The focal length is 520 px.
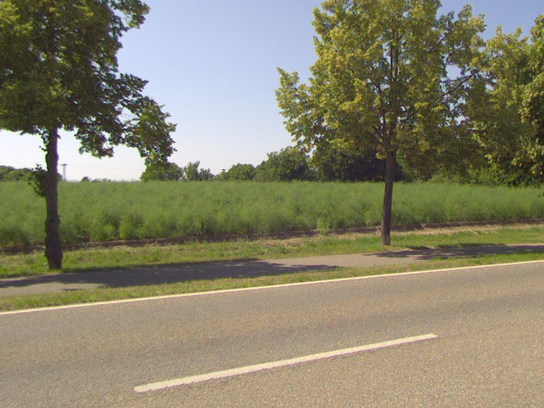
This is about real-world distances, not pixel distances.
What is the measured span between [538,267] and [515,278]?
1584 millimetres

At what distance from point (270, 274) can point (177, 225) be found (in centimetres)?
1171

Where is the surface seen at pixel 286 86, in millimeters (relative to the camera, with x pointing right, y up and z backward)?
(444, 3494, -16034)

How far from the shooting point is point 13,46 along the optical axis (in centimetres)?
974

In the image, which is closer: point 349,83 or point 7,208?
point 349,83

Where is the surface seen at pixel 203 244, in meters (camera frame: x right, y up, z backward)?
(-2.46, -1.40, -18.84)

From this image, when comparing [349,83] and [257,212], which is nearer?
[349,83]

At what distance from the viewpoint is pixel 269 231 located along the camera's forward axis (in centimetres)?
2191

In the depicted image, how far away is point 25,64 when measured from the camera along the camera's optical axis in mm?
10100

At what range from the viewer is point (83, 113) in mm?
11282

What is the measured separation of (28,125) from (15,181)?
3720 cm

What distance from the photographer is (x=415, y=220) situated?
83.4 ft

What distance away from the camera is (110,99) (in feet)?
37.7

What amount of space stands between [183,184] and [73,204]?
15920mm

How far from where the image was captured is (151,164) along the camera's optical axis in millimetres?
14766

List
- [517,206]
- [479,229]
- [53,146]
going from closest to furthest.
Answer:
[53,146] < [479,229] < [517,206]

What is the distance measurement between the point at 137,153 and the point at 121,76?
2.53 metres

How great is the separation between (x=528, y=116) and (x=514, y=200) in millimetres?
10449

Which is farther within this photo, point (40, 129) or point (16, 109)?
point (40, 129)

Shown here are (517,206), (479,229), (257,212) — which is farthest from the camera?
(517,206)

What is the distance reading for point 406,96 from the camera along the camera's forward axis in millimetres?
14610

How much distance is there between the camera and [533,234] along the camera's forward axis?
71.4 feet

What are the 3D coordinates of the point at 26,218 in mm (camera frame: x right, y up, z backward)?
(-8773, -492, -18636)
